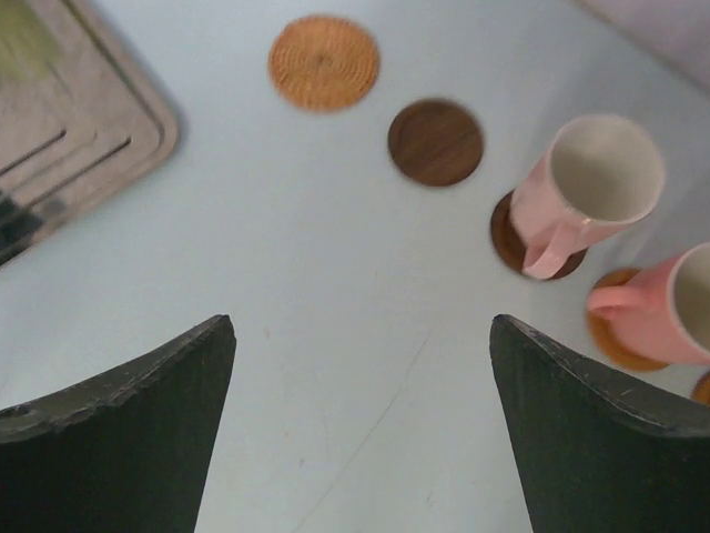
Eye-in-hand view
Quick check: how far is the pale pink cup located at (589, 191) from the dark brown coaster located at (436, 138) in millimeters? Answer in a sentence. The distance of the pale pink cup located at (589, 191) from the dark brown coaster located at (436, 138) is about 146 millimetres.
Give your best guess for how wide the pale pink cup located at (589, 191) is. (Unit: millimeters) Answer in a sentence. Side to side, the width of the pale pink cup located at (589, 191) is about 75 millimetres.
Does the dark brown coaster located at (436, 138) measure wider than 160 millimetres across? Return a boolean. false
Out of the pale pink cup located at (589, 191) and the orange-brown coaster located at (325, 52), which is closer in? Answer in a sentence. The pale pink cup located at (589, 191) and the orange-brown coaster located at (325, 52) differ in depth, and the closer of them is the pale pink cup.
